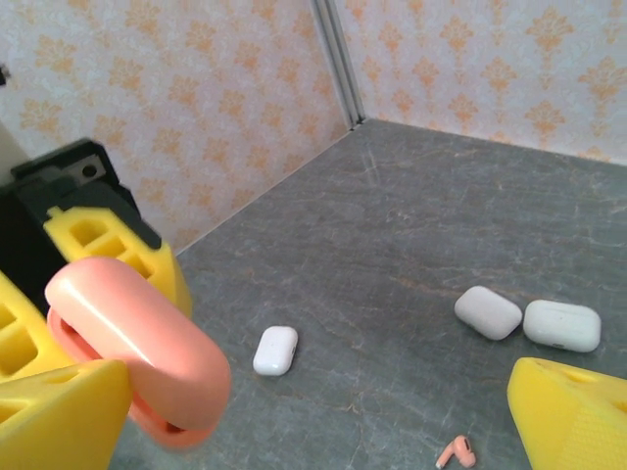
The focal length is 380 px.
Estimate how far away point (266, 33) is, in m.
0.733
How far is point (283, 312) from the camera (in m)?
0.497
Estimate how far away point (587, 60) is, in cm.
47.9
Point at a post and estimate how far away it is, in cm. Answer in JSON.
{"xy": [338, 59], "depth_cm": 81.9}
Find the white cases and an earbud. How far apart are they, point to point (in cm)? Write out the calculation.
White cases: pixel (275, 350), depth ≈ 43.1 cm
Earbud: pixel (457, 453), depth ≈ 30.4 cm
Offset in the image plane ≈ 16.5 cm
Depth offset = 43.1 - 30.4 = 12.7 cm
Straight-line distance = √(offset in the image plane² + depth offset²) = √(16.5² + 12.7²) = 20.8 cm
